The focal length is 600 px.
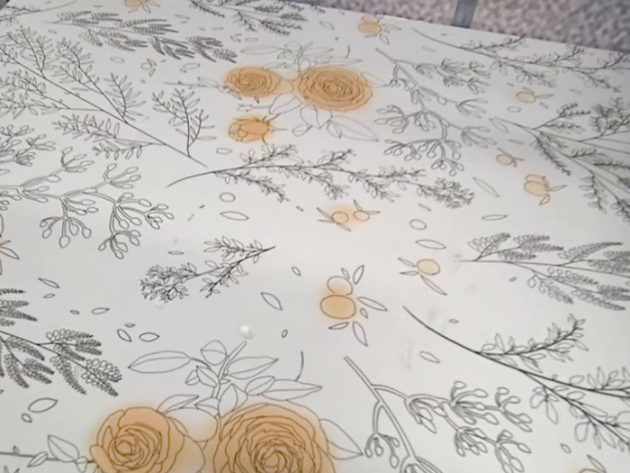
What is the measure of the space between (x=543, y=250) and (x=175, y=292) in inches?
5.78

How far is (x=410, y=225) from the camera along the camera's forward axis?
0.865ft

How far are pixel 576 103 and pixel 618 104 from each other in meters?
0.021

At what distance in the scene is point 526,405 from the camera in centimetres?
21.0

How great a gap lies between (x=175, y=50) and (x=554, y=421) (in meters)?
0.250

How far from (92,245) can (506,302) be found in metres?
0.157

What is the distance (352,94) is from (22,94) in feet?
0.539

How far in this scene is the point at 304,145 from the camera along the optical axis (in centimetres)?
29.2

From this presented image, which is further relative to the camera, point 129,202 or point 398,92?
point 398,92

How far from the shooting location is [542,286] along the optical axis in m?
0.250

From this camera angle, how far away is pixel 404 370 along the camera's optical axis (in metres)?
0.211

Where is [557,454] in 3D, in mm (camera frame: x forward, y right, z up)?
(198, 73, -64)

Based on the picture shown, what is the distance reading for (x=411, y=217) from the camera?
267 mm

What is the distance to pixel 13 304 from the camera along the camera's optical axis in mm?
201

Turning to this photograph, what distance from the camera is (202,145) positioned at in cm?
28.3

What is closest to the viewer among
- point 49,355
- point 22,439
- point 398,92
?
point 22,439

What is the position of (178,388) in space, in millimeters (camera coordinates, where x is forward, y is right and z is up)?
(190, -45, -47)

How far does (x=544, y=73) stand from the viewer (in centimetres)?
36.4

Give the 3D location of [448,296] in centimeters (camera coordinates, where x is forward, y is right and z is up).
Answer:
(23.8, 4.7, -2.3)

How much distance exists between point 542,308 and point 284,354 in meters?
0.099

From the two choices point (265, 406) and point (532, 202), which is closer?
point (265, 406)

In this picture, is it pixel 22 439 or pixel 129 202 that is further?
pixel 129 202

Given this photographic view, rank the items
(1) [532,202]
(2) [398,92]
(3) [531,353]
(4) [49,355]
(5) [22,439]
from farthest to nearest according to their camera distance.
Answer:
1. (2) [398,92]
2. (1) [532,202]
3. (3) [531,353]
4. (4) [49,355]
5. (5) [22,439]
